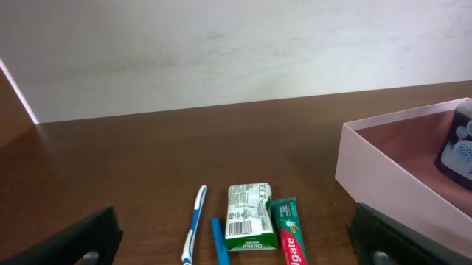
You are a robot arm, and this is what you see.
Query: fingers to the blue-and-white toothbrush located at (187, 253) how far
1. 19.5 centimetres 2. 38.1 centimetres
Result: 1. 19.5 centimetres
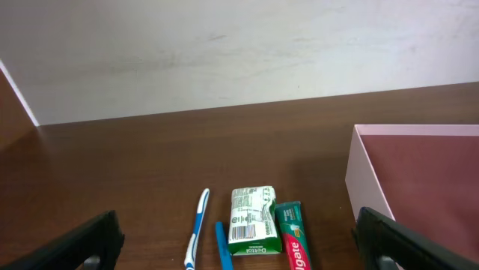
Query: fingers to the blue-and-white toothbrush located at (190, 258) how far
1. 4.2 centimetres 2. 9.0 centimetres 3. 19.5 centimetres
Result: 3. 19.5 centimetres
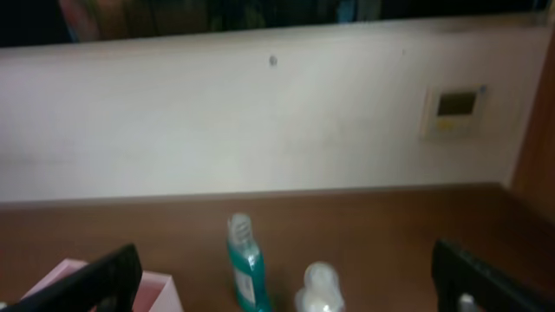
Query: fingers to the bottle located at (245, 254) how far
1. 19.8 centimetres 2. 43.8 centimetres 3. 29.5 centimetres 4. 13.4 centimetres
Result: 3. 29.5 centimetres
